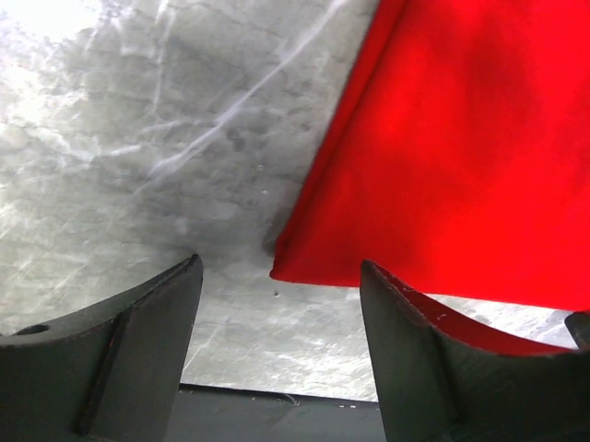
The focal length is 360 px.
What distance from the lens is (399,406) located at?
9.2 centimetres

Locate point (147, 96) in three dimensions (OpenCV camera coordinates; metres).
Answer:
(-0.044, -0.038, 0.107)

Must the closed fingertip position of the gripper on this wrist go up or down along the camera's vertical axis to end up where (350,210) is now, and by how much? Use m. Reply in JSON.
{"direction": "up", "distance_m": 0.023}

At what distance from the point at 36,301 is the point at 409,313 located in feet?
0.475

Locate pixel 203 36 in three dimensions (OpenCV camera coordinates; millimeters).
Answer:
(-26, -53, 101)

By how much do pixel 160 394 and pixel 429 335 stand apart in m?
0.080

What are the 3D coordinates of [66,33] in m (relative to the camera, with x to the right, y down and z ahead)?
(-0.060, -0.050, 0.094)

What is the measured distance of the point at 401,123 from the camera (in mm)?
128

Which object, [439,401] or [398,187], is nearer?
[439,401]

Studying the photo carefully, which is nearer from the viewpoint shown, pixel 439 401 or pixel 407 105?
pixel 439 401

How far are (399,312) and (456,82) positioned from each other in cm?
8.4

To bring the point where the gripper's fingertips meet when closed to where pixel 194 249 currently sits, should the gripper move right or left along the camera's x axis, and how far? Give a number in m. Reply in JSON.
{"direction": "left", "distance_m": 0.035}

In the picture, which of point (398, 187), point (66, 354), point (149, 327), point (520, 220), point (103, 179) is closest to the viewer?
point (66, 354)

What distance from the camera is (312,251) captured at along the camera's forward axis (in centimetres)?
15.3

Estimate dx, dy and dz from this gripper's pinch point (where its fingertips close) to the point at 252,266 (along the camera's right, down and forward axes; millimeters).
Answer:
(-12, 1, 10)

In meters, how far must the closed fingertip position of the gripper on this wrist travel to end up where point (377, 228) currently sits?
0.045

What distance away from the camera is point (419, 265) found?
17.5cm

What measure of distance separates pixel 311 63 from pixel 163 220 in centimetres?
7.6

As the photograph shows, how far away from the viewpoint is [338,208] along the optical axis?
144mm

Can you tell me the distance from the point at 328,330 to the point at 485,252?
0.092 meters

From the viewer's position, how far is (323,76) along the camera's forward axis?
0.380 ft

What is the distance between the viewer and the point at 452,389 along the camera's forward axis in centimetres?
6.2

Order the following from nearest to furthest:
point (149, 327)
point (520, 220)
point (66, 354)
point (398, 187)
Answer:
point (66, 354) < point (149, 327) < point (398, 187) < point (520, 220)

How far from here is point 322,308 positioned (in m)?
0.189

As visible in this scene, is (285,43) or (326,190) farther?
(326,190)

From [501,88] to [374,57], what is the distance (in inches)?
2.07

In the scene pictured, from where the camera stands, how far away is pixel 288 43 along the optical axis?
4.23 inches
